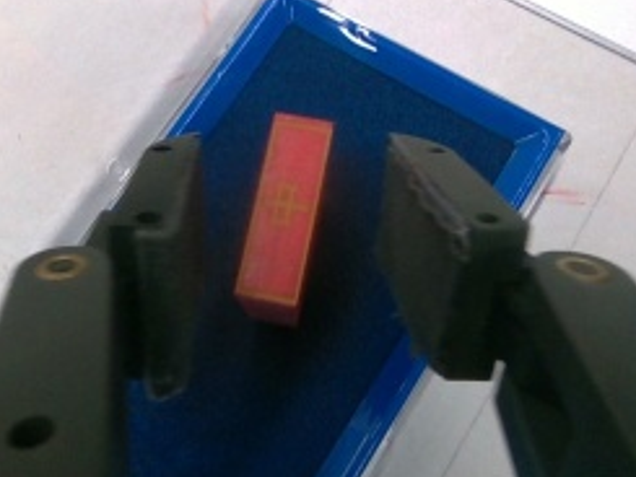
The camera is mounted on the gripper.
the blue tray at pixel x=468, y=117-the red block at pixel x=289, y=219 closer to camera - The red block.
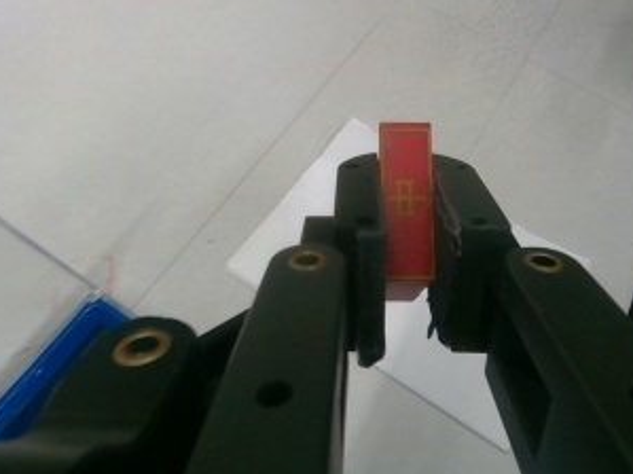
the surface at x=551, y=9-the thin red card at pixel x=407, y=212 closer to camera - The thin red card at pixel x=407, y=212.
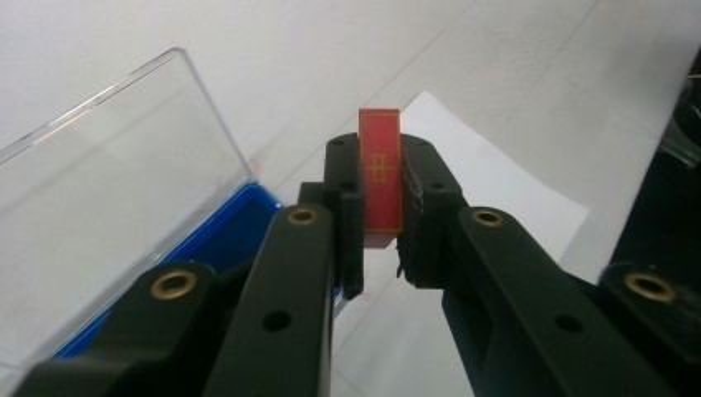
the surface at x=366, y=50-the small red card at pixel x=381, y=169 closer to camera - The small red card at pixel x=381, y=169.
